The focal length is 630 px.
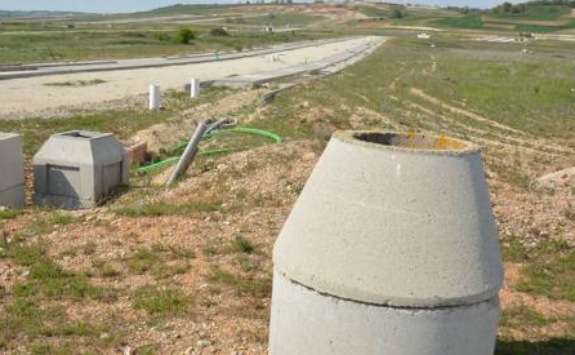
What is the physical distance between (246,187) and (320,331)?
6.58 meters

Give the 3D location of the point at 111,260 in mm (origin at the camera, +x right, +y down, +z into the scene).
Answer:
(-2141, 1004, 7545)

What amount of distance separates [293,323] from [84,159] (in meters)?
7.21

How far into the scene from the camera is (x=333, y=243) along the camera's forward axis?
157 inches

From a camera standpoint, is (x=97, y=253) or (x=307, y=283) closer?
(x=307, y=283)

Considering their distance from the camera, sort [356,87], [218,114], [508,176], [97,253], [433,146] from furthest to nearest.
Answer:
[356,87] → [218,114] → [508,176] → [97,253] → [433,146]

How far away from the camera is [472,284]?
3.88 m

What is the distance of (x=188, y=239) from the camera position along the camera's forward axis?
8.33m

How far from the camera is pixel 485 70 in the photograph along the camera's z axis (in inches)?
1684

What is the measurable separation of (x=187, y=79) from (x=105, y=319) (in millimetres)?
28083

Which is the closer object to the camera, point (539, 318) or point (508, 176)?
point (539, 318)

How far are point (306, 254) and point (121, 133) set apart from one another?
14.1 meters

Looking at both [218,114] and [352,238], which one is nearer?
[352,238]

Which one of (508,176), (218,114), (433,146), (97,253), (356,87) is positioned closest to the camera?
(433,146)

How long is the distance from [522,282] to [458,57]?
50979 mm

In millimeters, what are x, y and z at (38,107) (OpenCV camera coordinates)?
(-8639, -2416, 21457)

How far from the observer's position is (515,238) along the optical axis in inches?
349

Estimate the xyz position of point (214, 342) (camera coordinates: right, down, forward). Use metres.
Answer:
(-0.64, 1.45, 5.47)

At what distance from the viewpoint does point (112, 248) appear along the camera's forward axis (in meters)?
7.93

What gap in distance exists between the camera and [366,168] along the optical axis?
13.3ft

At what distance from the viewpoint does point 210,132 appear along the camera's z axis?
1517 cm

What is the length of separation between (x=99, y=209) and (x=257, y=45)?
62.3m

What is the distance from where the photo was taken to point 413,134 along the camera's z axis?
505 centimetres
